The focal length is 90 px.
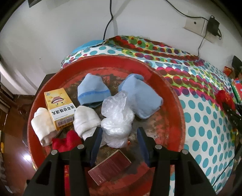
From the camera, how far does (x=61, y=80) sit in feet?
0.702

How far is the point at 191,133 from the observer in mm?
146

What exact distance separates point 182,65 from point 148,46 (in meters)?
0.140

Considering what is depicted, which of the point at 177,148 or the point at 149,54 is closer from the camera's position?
the point at 177,148

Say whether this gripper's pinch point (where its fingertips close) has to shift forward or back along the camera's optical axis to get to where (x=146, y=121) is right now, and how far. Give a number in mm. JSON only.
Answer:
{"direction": "forward", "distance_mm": 37}

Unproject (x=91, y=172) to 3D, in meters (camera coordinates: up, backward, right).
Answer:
(-0.101, -0.105, -0.041)

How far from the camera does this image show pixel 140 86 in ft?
0.476

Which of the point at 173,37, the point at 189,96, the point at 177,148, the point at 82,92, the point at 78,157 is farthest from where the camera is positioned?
the point at 173,37

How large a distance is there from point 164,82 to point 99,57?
0.552 feet

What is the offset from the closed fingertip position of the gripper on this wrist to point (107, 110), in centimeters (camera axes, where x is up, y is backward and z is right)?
(2.6, -0.1, -1.6)

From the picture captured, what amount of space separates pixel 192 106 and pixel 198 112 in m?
0.023

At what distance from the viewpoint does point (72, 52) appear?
277 mm

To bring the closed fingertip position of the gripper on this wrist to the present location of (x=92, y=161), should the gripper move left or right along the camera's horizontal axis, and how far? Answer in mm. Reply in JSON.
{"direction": "left", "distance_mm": 23}

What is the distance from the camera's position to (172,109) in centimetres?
15.3

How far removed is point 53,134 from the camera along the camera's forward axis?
139 millimetres

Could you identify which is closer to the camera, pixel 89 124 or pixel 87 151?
pixel 87 151

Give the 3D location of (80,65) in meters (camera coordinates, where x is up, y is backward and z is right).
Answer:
(0.106, -0.221, -0.106)

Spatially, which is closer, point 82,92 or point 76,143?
point 76,143

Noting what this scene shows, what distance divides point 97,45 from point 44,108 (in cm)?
25.0

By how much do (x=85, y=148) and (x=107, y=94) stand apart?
0.405 feet

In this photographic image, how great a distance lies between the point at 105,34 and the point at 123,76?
202mm

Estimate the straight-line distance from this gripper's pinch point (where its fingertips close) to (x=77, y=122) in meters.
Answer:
0.067

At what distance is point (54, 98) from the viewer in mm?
152

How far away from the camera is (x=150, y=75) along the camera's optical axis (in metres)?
0.189

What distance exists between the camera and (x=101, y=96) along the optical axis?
17.2 cm

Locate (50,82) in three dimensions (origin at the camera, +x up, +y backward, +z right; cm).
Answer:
(5.8, -19.2, -18.1)

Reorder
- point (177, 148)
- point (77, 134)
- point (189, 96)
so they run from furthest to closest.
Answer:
point (189, 96), point (77, 134), point (177, 148)
